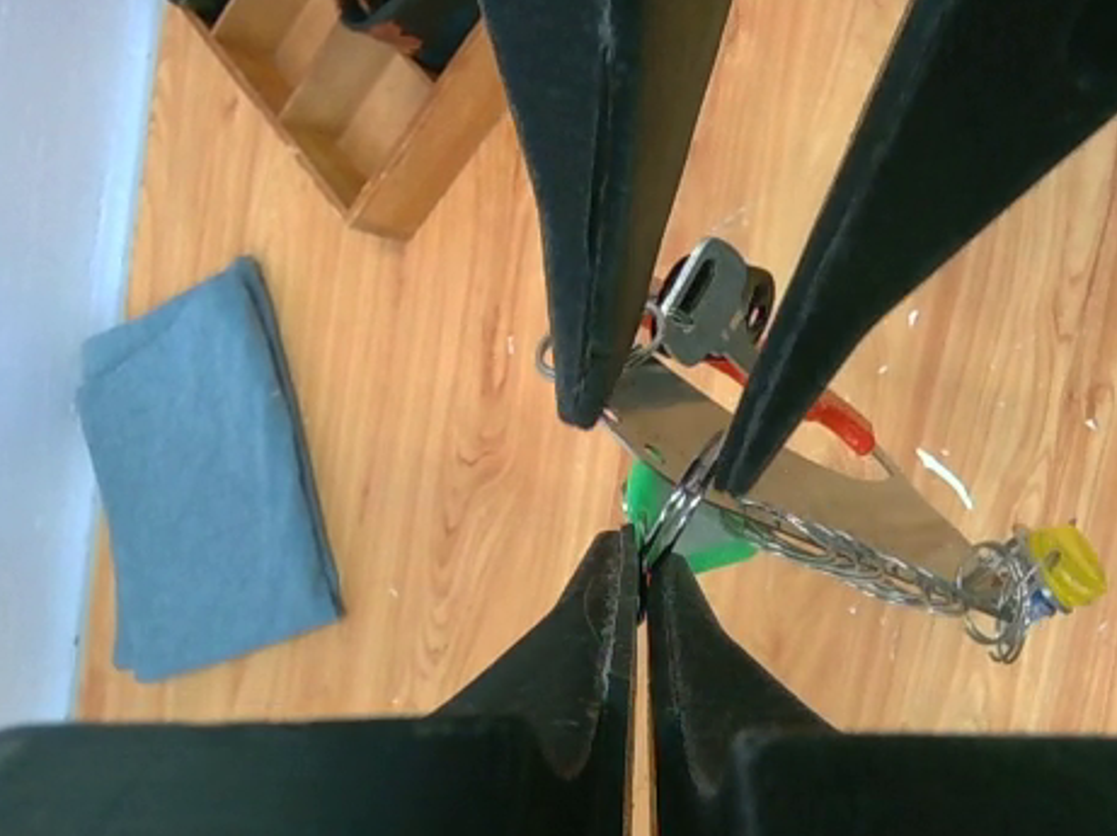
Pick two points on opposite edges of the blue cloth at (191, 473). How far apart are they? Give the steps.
Actual size ≈ 23.5 cm
Edge pixels: (152, 310), (235, 654)
Apparent size = √((235 - 152)² + (654 - 310)²) = 354 px
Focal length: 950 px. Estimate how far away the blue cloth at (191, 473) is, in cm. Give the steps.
Depth = focal length · actual size / apparent size = 950 · 23.5 / 354 = 63.1 cm
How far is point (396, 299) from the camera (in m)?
0.560
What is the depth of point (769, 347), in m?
0.104
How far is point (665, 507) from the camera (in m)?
0.138
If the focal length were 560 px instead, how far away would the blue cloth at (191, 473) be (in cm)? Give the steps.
Depth = focal length · actual size / apparent size = 560 · 23.5 / 354 = 37.2 cm
